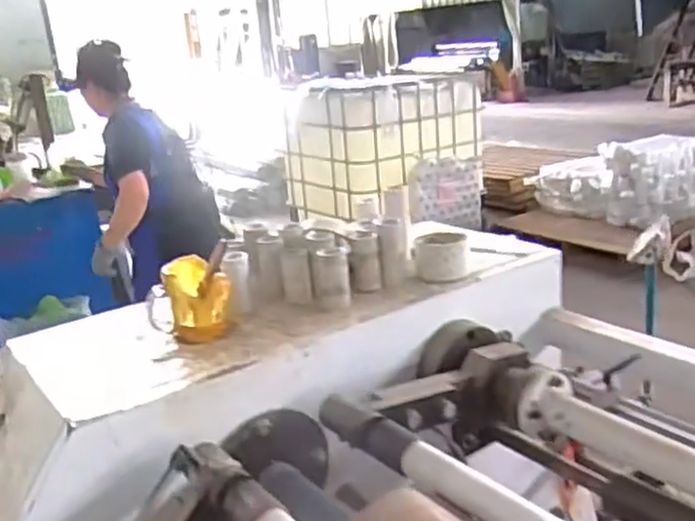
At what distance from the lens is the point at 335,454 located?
1.001 m

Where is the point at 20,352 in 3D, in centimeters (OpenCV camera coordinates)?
(-42.6, 12.1, 95.5)

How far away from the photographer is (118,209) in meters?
2.279

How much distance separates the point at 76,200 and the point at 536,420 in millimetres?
2071

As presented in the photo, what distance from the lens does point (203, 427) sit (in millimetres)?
839

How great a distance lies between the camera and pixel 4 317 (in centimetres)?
255.9

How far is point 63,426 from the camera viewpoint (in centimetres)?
77.1

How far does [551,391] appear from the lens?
0.904m

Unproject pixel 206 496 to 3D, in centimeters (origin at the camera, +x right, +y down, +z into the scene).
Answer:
(-14.3, 23.9, 73.7)

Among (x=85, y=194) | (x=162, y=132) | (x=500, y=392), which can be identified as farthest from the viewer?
(x=85, y=194)

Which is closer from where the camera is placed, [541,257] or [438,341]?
[438,341]

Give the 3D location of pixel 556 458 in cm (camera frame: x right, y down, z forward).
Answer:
(29.2, 27.6, 100.2)

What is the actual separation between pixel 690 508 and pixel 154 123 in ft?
6.165

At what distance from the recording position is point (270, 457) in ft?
2.938

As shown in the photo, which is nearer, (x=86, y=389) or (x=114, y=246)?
(x=86, y=389)

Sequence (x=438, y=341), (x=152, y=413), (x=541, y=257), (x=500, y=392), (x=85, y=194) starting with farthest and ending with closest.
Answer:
(x=85, y=194)
(x=541, y=257)
(x=438, y=341)
(x=500, y=392)
(x=152, y=413)

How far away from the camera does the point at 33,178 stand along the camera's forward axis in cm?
269.5

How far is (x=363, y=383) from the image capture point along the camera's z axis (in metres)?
0.974

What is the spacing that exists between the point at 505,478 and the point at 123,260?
5.312ft

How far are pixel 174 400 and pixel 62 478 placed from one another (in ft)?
0.448

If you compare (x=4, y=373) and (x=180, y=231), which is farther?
(x=180, y=231)

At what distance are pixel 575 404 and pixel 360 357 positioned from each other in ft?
0.919

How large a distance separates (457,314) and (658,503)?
0.357m
